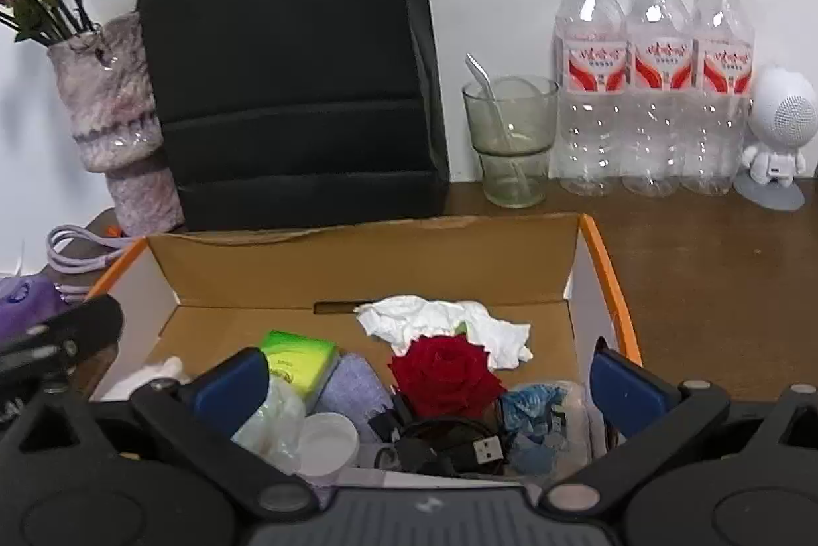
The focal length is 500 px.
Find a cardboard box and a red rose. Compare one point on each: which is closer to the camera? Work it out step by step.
Cardboard box: pixel (198, 298), depth ≈ 37.2 cm
Red rose: pixel (445, 379), depth ≈ 24.5 cm
Comparison: 24.5 < 37.2
Closer: red rose
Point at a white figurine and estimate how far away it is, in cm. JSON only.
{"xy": [784, 118], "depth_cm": 36.9}
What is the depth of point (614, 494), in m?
0.056
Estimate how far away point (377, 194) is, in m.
0.419
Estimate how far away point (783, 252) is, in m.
0.354
